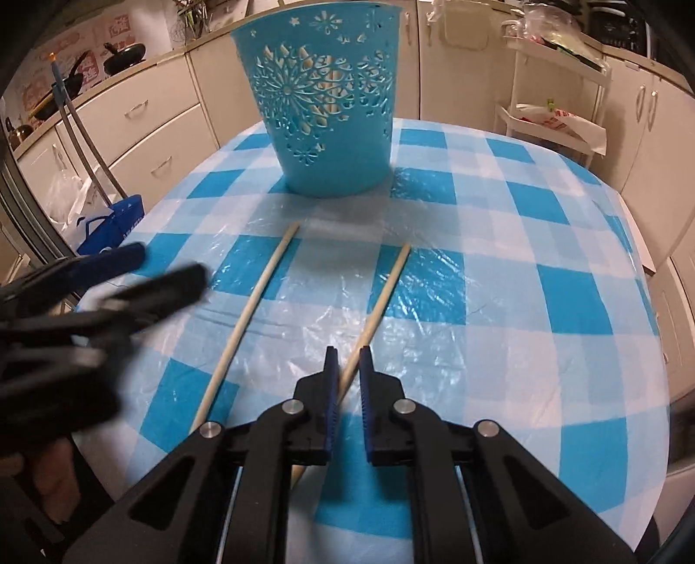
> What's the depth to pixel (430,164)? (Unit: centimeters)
roughly 24.3 centimeters
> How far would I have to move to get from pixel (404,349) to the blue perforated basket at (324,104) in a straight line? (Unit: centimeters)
roughly 16.1 centimeters
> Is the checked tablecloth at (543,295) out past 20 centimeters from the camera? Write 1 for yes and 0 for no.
0
